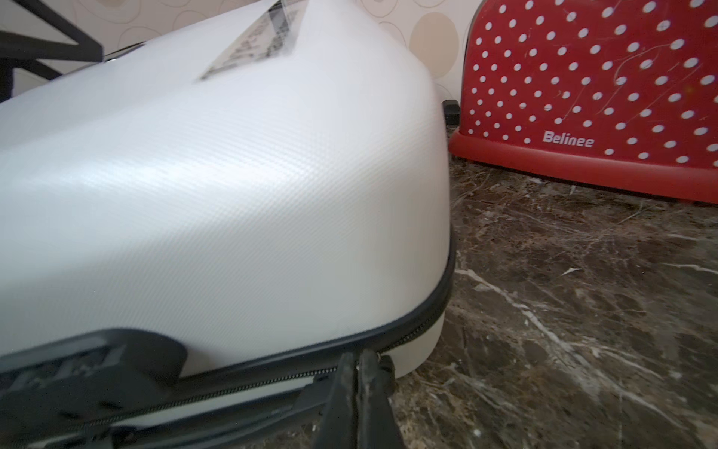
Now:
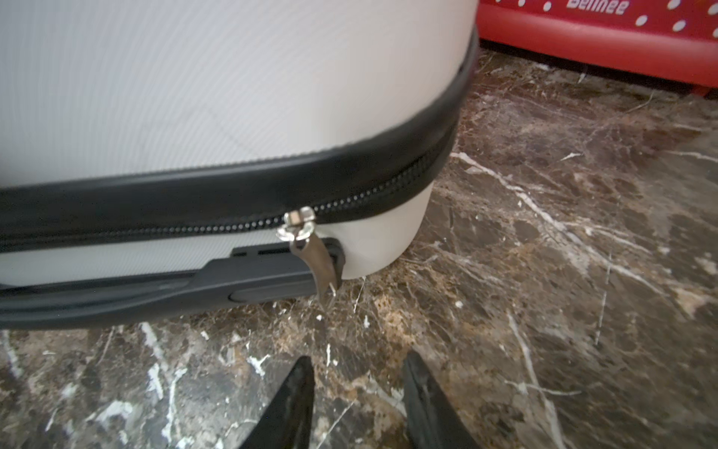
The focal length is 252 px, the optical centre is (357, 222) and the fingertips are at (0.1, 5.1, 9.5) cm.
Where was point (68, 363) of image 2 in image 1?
out of view
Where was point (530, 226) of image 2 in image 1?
[539, 347]
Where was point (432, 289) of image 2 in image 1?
[451, 415]
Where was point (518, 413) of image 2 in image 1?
out of view
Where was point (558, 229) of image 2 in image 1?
[565, 350]
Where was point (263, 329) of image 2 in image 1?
out of view
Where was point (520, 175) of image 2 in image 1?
[524, 292]
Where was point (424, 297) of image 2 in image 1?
[445, 424]
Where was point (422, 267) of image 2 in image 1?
[441, 391]
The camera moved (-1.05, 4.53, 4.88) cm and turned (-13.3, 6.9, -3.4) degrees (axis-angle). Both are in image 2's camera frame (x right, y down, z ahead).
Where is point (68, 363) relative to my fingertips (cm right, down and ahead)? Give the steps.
Same point in image 1: out of view, so can't triangulate
Estimated depth ≈ 16.0 cm
Right of the camera ≈ -18.4 cm
Down from the camera ≈ 8.4 cm
Offset = (right, down, depth) - fingertips = (-18.4, 8.4, 16.0) - (0.1, 5.1, 9.5) = (-18.5, 3.3, 6.5) cm
Between the fingers? no
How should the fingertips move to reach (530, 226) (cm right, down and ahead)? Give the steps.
Same point in image 1: (539, 347)
Lens distortion: small, but non-square pixels can throw off triangulation
Estimated depth ≈ 17.4 cm
Right of the camera = (x - centre x) · depth / focal length = (530 - 357) · 17.4 / 252 = 11.9 cm
Down from the camera = (y - centre y) · depth / focal length = (226 - 222) · 17.4 / 252 = 0.3 cm
Offset = (right, down, depth) - fingertips = (11.9, 0.3, 17.4) - (0.1, 5.1, 9.5) = (11.8, -4.8, 7.9) cm
Between the fingers? no
